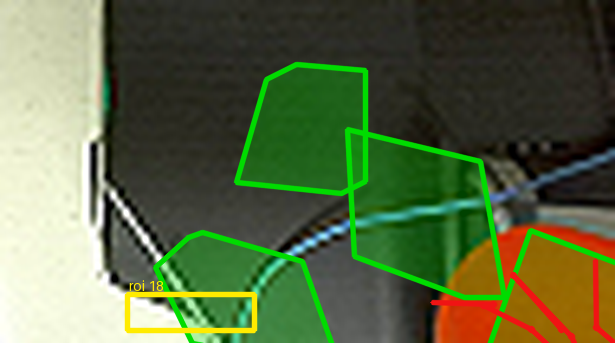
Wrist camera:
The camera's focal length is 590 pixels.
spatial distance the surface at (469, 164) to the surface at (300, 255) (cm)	12.8
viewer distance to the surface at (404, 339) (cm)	40.2
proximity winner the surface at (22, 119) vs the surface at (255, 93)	surface at (255, 93)
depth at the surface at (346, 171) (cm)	41.3
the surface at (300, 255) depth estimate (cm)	40.3
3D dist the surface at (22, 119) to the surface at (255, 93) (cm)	38.7
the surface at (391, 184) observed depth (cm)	41.5
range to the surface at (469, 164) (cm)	37.8
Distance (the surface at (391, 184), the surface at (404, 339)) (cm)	10.7
